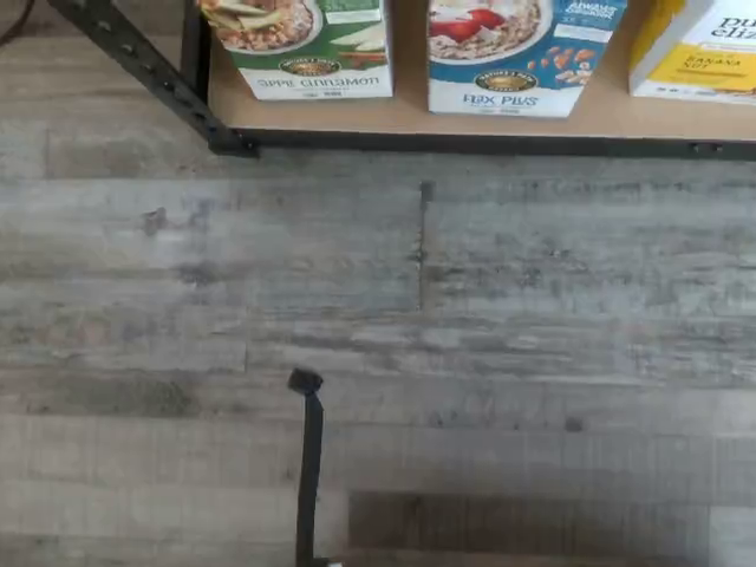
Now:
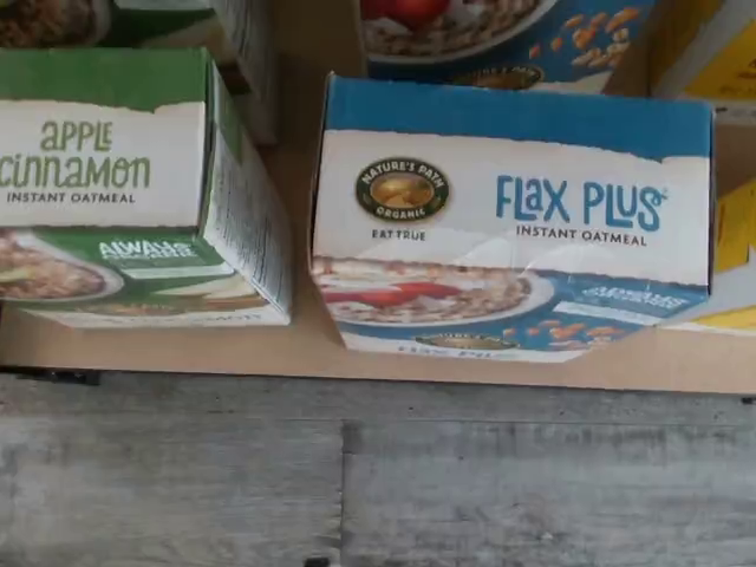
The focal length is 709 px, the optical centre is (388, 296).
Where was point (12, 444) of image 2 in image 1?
[204, 198]
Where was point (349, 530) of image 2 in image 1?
[426, 250]
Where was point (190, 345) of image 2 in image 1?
[329, 113]
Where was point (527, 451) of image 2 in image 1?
[545, 198]
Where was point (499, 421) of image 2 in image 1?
[526, 179]
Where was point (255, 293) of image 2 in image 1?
[383, 47]
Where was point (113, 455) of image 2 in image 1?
[271, 204]
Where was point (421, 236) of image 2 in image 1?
out of view
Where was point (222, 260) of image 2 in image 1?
[378, 5]
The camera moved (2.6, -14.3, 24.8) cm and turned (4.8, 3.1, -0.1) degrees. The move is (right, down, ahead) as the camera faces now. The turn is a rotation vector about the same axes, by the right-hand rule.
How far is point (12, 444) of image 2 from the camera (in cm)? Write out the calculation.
Match in image 1: (204, 198)
Lens distortion: small
Corrected for the turn = (204, 198) rotated by (-4.8, -3.1, 0.1) degrees = (164, 257)
Disparity in y = 257 − 444 = -187 px
Pixels from centre = 257 − 296 = -39 px
Depth = (focal length × move down − pixels from centre × move ahead) ÷ disparity = (709 × (-14.3) − (-39) × 24.8) ÷ (-187) = (-10138.7 − (-967.2)) ÷ (-187) = -9171.5 ÷ (-187) = 49.0 cm
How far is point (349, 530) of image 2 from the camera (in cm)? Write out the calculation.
Match in image 1: (426, 250)
Lens distortion: small
Corrected for the turn = (426, 250) rotated by (-4.8, -3.1, 0.1) degrees = (388, 310)
Disparity in y = 310 − 530 = -220 px
Pixels from centre = 310 − 296 = 14 px
Depth = (focal length × move down − pixels from centre × move ahead) ÷ disparity = (709 × (-14.3) − 14 × 24.8) ÷ (-220) = (-10138.7 − 347.2) ÷ (-220) = -10485.9 ÷ (-220) = 47.7 cm
